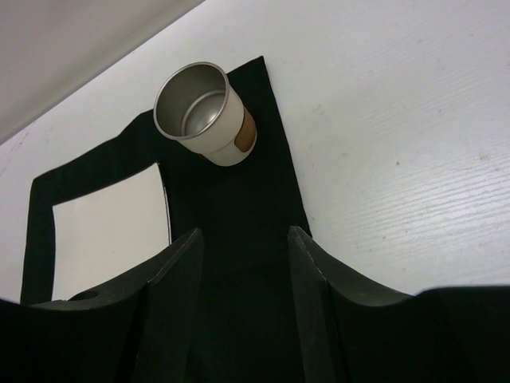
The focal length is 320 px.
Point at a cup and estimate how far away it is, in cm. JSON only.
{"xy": [201, 113], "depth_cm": 33.1}
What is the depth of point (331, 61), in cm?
32.1
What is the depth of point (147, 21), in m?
0.470
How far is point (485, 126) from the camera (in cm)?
24.3
